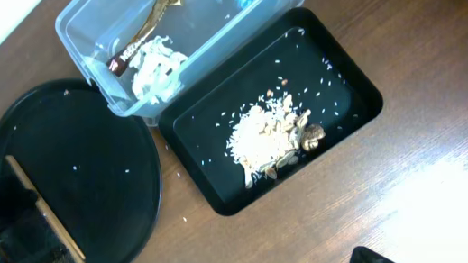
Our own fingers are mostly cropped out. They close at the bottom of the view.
[request] In the wrist image, what vertical offset does the black tray at <297, 44> have from the end effector's pointing axis? Tell me briefly.
[reply] Estimate: 0.039m up.
[request] Suppose you drive the end effector forward by 0.5m. Would you still come up short of the black tray at <297, 44>? Return a boolean.
[reply] false
[request] By how much, and which way, is the black tray at <297, 44> off to the side of the gripper? Tell me briefly.
[reply] Close to 0.130m right.
